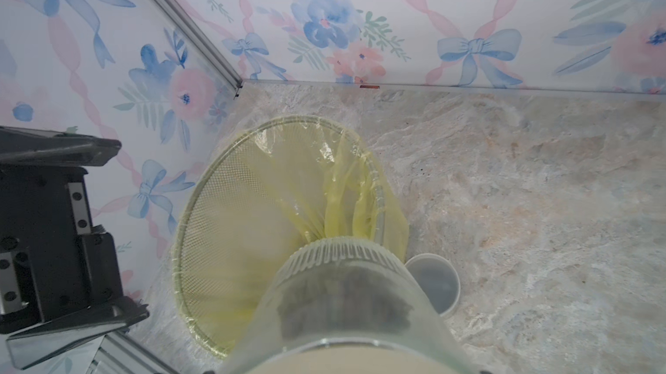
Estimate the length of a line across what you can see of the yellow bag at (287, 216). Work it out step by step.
Real span: about 26.9 cm
Edge pixels: (173, 277), (380, 167)
Span in the image = sqrt((380 - 173)^2 + (277 - 167)^2) = 234 px
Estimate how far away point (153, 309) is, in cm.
70.0
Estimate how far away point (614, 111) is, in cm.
50.2
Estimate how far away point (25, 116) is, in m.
0.532
